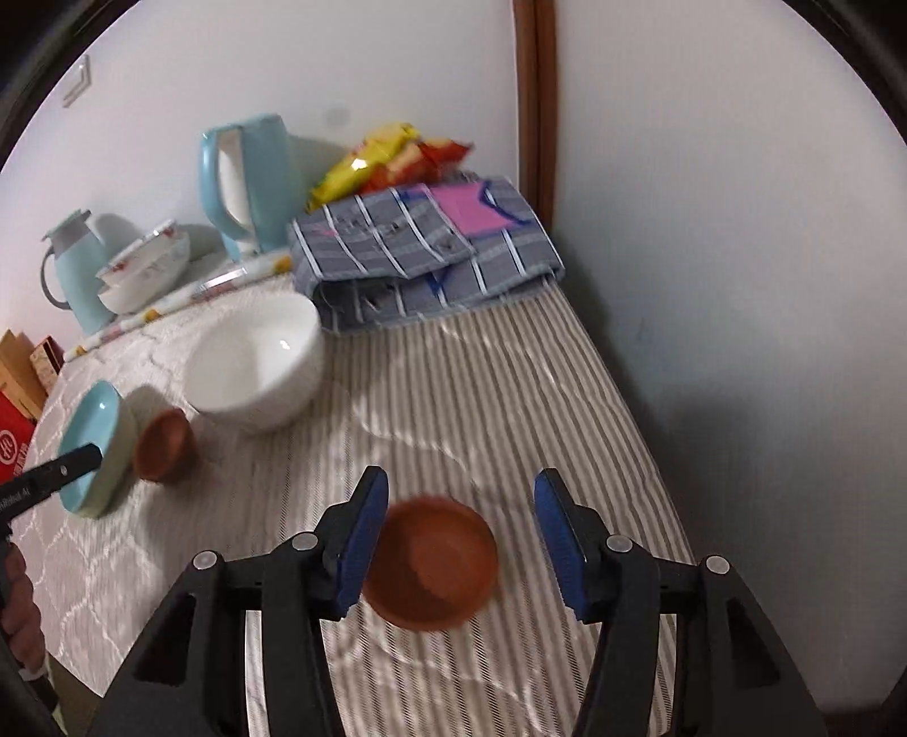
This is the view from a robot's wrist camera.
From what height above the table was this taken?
About 8.2 inches.

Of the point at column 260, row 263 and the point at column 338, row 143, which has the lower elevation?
The point at column 260, row 263.

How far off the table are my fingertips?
About 3.3 inches.

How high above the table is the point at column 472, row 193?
About 2.7 inches.

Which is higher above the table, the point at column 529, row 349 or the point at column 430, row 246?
The point at column 430, row 246.

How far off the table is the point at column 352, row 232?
About 2.0 inches.

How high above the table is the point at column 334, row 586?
About 5.2 inches.

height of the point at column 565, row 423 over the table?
About 0.0 inches.

